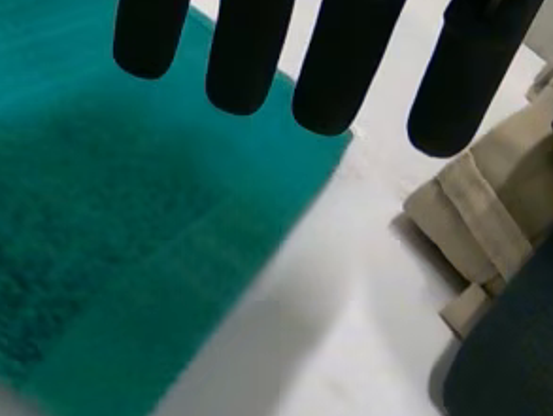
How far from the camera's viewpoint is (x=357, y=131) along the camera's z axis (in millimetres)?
313

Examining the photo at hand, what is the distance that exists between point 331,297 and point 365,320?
1.2 cm

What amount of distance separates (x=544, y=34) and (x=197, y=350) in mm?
535

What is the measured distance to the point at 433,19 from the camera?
0.514 m

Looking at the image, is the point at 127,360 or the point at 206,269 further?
the point at 206,269

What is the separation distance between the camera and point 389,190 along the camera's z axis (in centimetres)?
29.3

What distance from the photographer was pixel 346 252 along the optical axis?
0.244 meters

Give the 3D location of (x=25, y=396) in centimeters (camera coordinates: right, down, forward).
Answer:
(-4.8, 3.6, 13.6)

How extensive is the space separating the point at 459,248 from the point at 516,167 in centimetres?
3.0

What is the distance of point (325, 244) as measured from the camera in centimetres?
23.9

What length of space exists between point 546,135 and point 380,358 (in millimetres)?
84

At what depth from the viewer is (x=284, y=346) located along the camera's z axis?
19.3 centimetres

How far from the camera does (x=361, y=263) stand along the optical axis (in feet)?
0.802

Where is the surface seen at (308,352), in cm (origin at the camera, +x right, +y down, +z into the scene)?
(0.8, 3.8, 19.8)

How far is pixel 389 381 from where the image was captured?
0.211m

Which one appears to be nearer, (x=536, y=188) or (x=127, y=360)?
(x=127, y=360)

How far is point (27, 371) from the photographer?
0.138m

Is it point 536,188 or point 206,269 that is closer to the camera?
point 206,269

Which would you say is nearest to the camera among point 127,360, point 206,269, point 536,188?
point 127,360

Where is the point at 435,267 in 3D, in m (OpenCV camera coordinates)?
(0.054, 0.021, 0.269)

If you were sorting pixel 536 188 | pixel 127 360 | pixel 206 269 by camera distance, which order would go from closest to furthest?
pixel 127 360
pixel 206 269
pixel 536 188

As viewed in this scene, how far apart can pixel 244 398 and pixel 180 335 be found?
0.83 inches

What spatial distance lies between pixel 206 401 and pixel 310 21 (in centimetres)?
24.7
